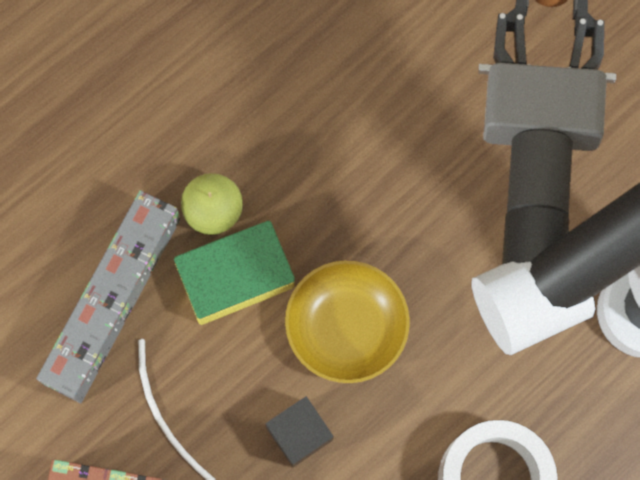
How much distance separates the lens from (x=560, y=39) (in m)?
1.413

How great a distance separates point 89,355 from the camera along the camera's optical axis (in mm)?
1274

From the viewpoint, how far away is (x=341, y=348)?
52.17 inches

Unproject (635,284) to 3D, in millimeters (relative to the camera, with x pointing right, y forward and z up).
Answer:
(285, 1210, -40)

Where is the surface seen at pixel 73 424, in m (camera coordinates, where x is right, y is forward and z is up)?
(-0.240, 1.305, -0.180)

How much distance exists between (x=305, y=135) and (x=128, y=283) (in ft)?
0.799

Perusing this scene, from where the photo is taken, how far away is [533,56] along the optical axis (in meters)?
1.408

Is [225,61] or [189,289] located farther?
[225,61]

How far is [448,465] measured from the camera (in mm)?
1257

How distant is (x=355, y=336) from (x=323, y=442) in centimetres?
12.1

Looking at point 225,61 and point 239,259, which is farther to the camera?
point 225,61

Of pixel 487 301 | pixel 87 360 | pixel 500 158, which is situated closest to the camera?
pixel 487 301

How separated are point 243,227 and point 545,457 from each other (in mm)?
375

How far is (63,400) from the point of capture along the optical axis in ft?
4.299

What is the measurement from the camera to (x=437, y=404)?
1318mm

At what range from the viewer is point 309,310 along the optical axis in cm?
133.0

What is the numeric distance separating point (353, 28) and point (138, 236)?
1.062 ft

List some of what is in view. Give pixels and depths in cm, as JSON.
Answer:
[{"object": "block", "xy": [299, 431], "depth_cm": 126.2}, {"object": "sponge", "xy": [235, 272], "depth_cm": 130.9}]
